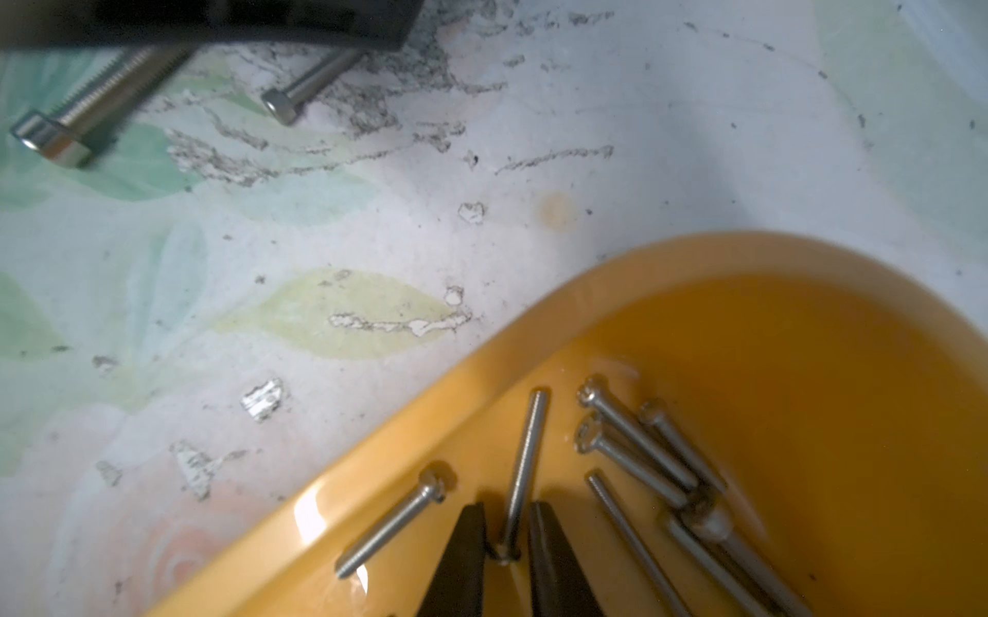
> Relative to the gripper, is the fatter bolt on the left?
Yep
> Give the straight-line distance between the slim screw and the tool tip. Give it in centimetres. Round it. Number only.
2
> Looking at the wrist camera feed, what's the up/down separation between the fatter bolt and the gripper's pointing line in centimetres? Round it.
up by 9
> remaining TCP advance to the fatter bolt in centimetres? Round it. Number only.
5
